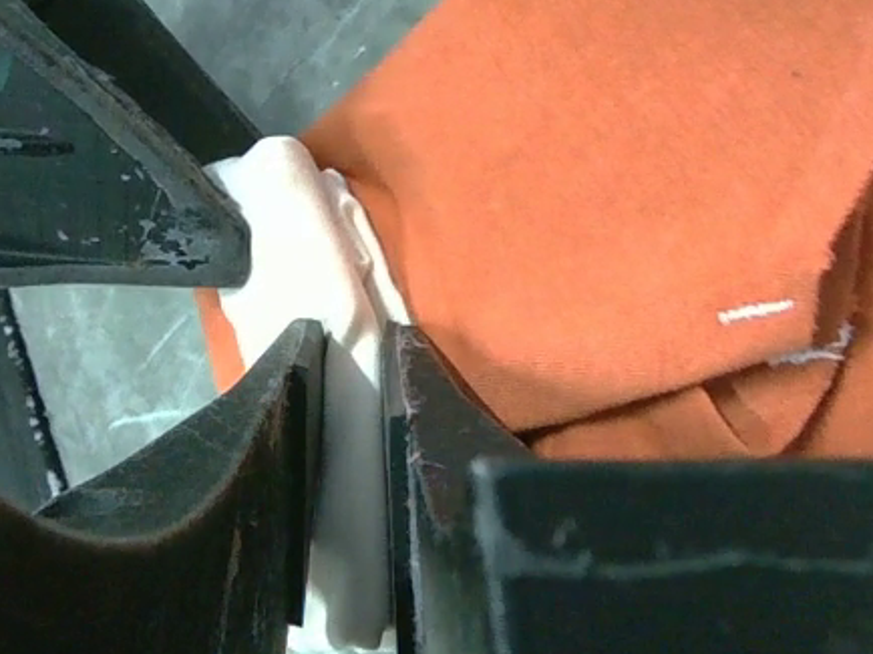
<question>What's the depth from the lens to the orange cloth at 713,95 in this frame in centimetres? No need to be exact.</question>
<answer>11 cm</answer>
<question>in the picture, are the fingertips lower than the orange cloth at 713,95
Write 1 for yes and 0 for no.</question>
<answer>1</answer>
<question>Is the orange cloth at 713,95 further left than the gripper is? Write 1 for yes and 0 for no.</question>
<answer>0</answer>
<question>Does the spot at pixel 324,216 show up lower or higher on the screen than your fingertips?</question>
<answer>higher</answer>
